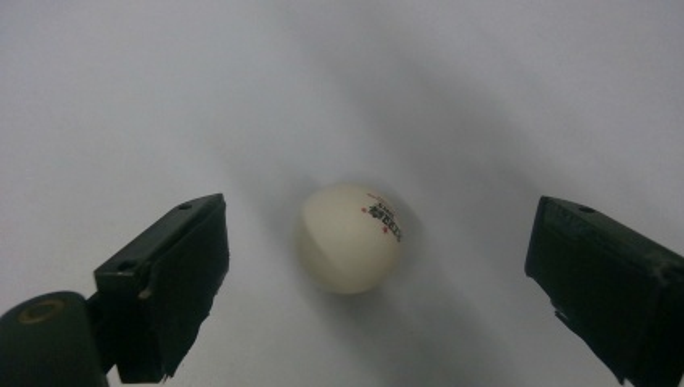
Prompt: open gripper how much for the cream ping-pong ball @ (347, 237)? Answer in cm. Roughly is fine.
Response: approx. 4 cm

